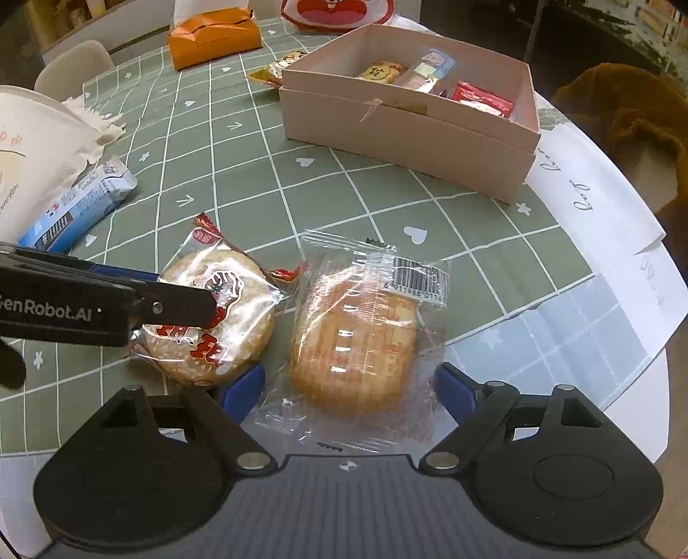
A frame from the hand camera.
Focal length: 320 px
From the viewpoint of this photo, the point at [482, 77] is 11.5 inches away.
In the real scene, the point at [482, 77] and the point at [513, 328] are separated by 12.0 inches, point to point.
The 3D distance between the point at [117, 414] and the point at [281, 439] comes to 3.1 inches.
